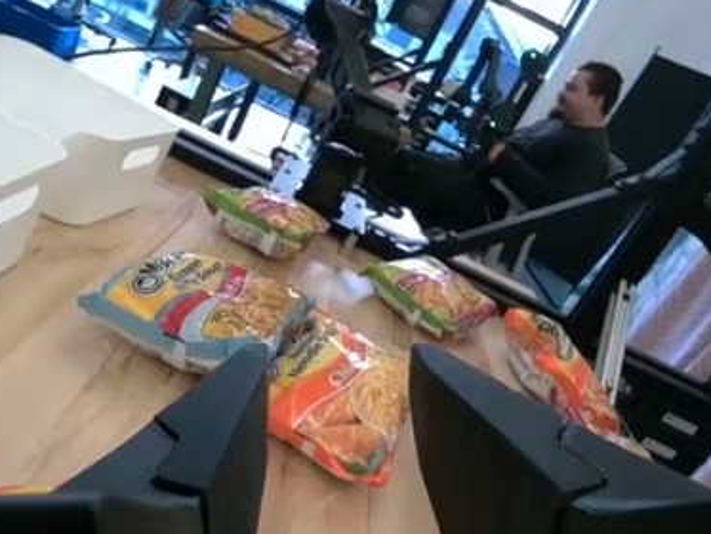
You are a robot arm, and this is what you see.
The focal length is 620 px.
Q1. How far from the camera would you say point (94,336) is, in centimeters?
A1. Maybe 36.5 centimeters.

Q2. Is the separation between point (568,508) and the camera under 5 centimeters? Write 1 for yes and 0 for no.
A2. 0

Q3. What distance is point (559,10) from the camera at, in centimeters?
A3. Approximately 409.2 centimeters.

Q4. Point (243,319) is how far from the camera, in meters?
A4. I'd say 0.384 meters.

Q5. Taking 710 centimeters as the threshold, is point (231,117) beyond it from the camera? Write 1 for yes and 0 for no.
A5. 0

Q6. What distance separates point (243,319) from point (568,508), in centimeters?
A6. Best guess: 33.6 centimeters.

